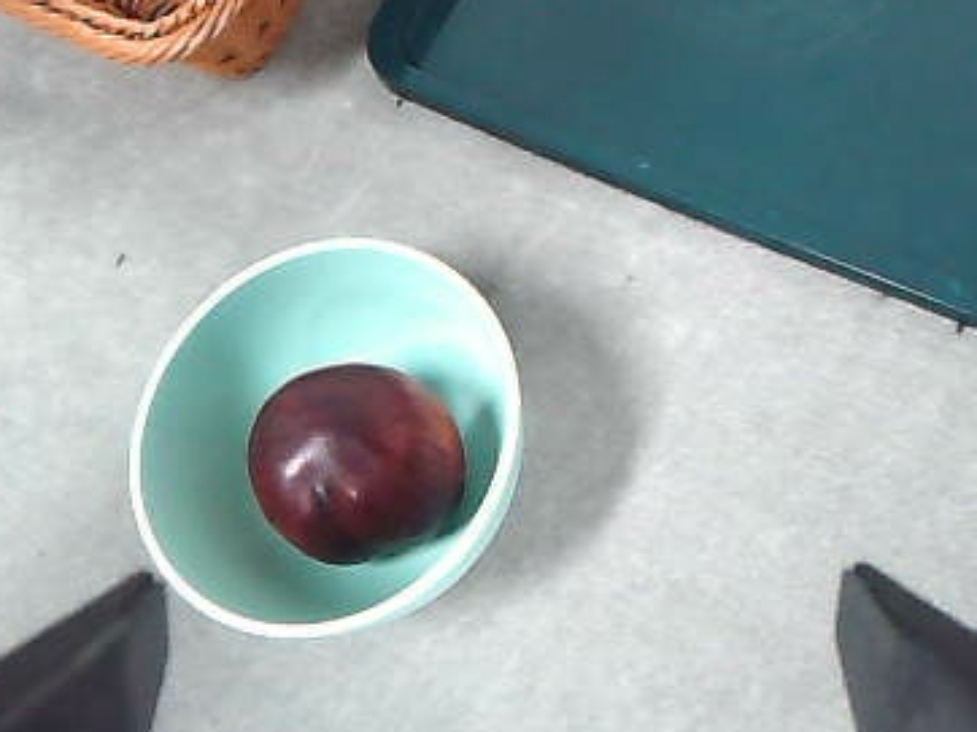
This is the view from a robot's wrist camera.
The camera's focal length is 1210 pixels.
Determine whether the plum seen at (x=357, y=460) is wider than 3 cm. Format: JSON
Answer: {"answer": true}
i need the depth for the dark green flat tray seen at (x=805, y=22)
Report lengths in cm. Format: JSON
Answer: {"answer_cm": 41.9}
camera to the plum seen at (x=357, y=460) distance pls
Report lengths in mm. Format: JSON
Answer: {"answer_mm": 340}
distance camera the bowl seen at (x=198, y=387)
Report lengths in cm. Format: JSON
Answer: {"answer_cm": 38.1}
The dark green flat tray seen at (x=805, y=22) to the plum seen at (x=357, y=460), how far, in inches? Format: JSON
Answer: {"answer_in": 8.5}
